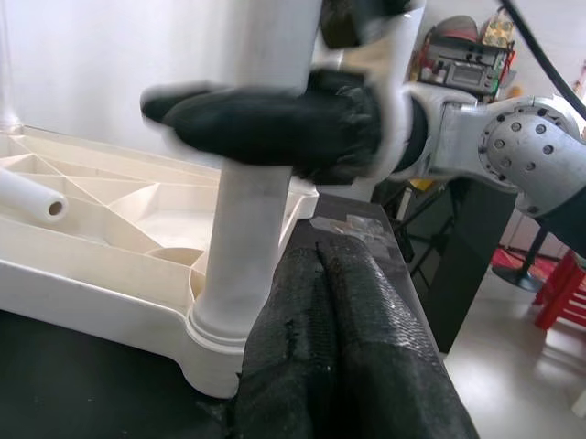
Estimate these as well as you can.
<question>Let me know how far beyond point column 470, row 141 point column 53, row 146 sits along the viewing direction.</question>
<answer>25.5 centimeters</answer>
<question>Compared with point column 402, row 109, is point column 220, row 124 farther from the camera?</question>
<answer>no</answer>
<question>Do you think point column 77, row 151 or point column 444, row 387 is closer to the camera?</question>
<answer>point column 444, row 387</answer>
<question>So how far away from us is point column 91, row 282 in this picture?</question>
<answer>24.2 centimeters</answer>
<question>How far is point column 470, row 141 away from point column 53, row 146?</question>
<answer>50.2 centimeters</answer>
